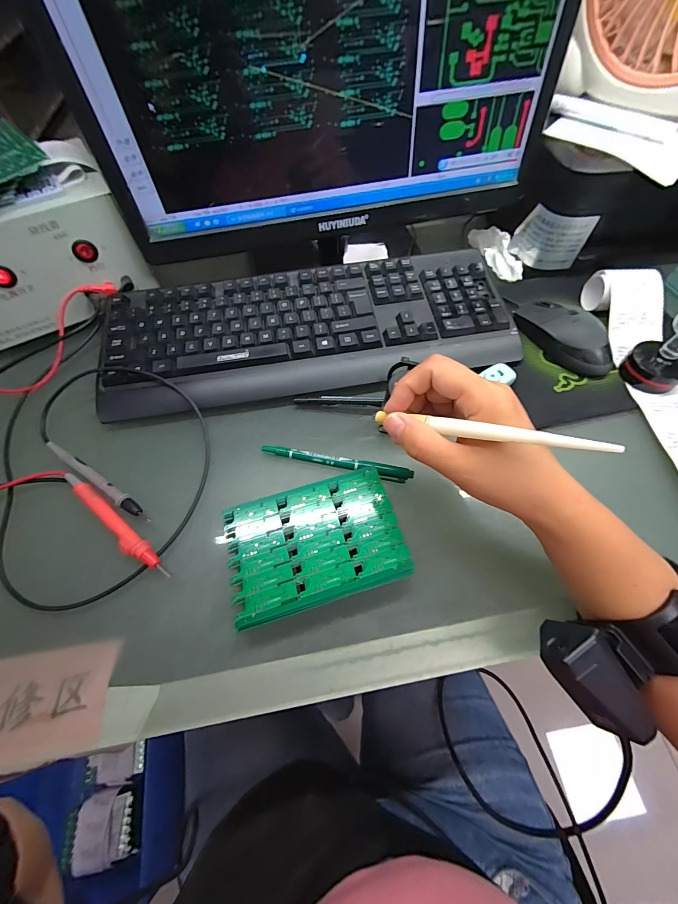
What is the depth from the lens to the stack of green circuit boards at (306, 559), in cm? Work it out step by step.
Edge pixels: (231, 573), (397, 518)
Real size across the view ≈ 13.7 cm
Apparent size = √((397 - 231)² + (573 - 518)²) = 175 px
Focal length ≈ 340 px
Depth = focal length · real size / apparent size = 340 · 13.7 / 175 = 26.6 cm
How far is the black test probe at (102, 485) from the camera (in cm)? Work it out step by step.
Edge pixels: (46, 445), (147, 519)
Real size across the view ≈ 11.2 cm
Apparent size = √((147 - 46)² + (519 - 445)²) = 125 px
Depth = focal length · real size / apparent size = 340 · 11.2 / 125 = 30.5 cm
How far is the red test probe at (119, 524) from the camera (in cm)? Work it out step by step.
Edge pixels: (65, 476), (168, 578)
Real size across the view ≈ 11.9 cm
Apparent size = √((168 - 65)² + (578 - 476)²) = 145 px
Depth = focal length · real size / apparent size = 340 · 11.9 / 145 = 27.9 cm
